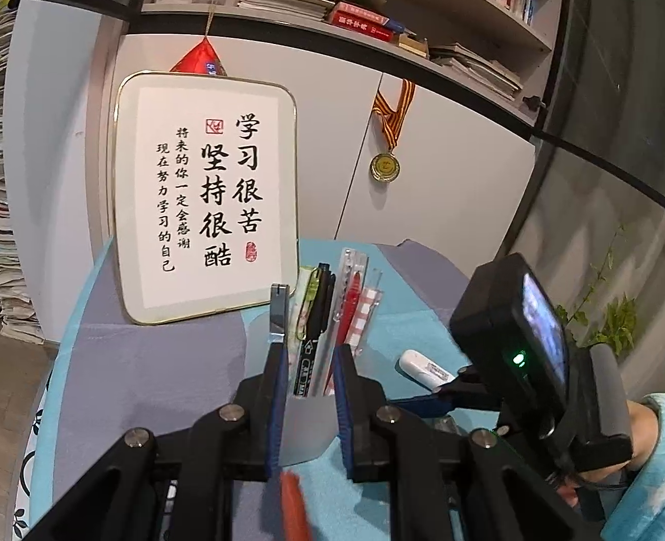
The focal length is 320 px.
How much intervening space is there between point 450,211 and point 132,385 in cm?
76.7

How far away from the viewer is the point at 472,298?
11.7 cm

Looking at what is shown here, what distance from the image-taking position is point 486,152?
687 mm

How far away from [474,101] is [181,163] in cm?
69.2

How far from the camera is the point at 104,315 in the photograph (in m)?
0.241

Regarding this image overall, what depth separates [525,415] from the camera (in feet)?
0.345

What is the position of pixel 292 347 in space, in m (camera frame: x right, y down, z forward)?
(-0.024, 0.048, 0.190)

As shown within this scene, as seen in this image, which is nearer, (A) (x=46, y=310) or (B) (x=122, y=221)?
(B) (x=122, y=221)

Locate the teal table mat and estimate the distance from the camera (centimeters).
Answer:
(190, 360), 24.1 centimeters

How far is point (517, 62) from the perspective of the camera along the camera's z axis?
2.295 ft

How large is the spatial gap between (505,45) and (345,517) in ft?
3.982

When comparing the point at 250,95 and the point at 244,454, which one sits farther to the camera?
the point at 250,95

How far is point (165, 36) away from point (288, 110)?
354 millimetres

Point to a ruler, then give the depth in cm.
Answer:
(344,279), 18.7 cm

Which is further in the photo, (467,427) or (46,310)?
(46,310)

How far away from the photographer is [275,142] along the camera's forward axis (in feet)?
1.016

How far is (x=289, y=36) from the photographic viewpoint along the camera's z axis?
467mm

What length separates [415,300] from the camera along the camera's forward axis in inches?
16.78

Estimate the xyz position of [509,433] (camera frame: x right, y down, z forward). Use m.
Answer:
(0.084, 0.075, 0.115)
